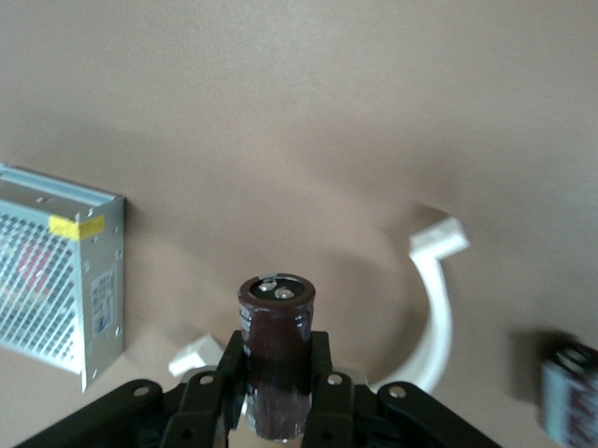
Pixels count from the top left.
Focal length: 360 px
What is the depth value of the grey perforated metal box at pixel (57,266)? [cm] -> Estimated at 20.9 centimeters.
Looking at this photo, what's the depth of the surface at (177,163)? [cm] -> The camera is 21.3 centimeters from the surface at (177,163).
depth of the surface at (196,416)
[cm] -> 9.2 centimeters, roughly.
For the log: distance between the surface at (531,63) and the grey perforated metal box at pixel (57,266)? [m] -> Roughly 0.267 meters.
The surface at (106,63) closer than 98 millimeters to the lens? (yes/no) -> no
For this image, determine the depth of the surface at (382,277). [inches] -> Looks like 8.2 inches.
